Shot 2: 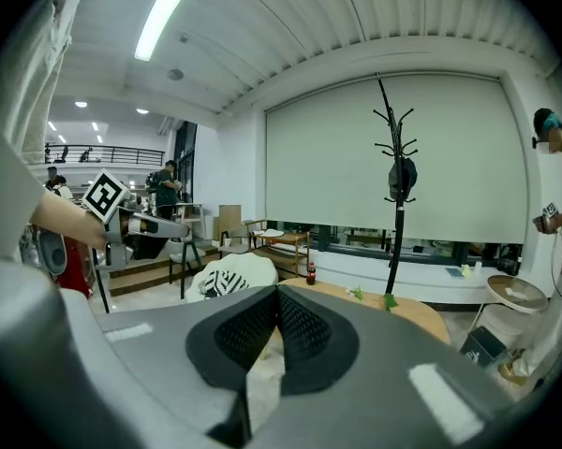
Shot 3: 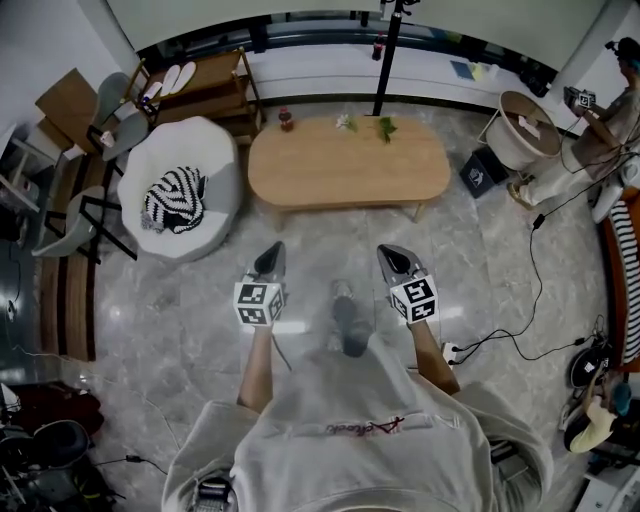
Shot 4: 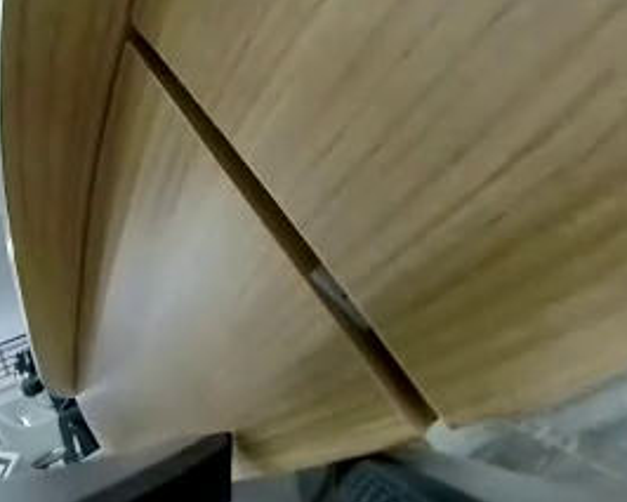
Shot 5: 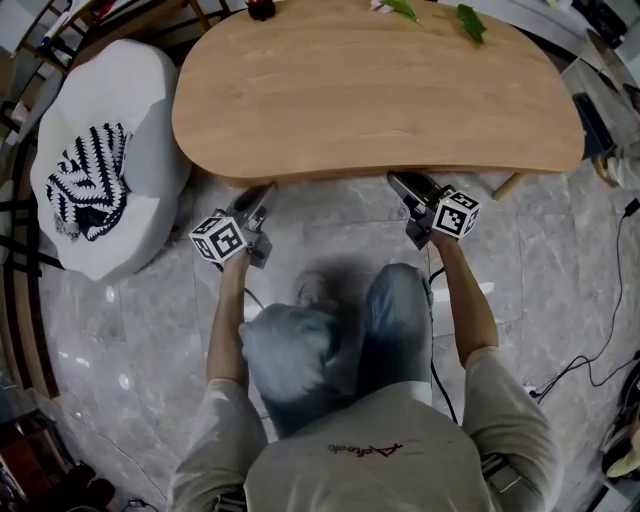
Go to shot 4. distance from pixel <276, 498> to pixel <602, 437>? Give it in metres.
around 0.54 m
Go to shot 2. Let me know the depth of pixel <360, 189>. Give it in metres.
around 1.37 m
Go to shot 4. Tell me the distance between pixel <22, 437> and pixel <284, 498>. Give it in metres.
around 1.09 m
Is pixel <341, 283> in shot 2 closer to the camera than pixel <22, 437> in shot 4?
no
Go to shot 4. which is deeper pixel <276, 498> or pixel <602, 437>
pixel <276, 498>
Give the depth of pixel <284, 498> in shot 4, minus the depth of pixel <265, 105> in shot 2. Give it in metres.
-1.20 m
